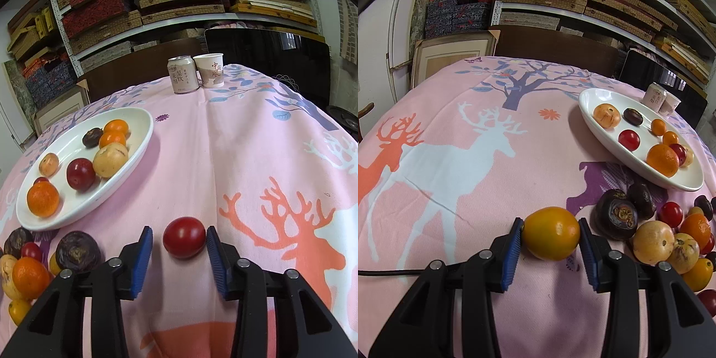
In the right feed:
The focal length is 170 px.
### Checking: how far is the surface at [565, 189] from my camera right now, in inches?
6.3 in

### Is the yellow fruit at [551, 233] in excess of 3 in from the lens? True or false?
true

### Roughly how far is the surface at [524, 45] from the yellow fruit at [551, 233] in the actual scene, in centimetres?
117.4 cm

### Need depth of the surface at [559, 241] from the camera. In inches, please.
3.8 in

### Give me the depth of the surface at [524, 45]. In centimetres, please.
84.7 cm

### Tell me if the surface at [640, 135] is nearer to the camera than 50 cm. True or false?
true

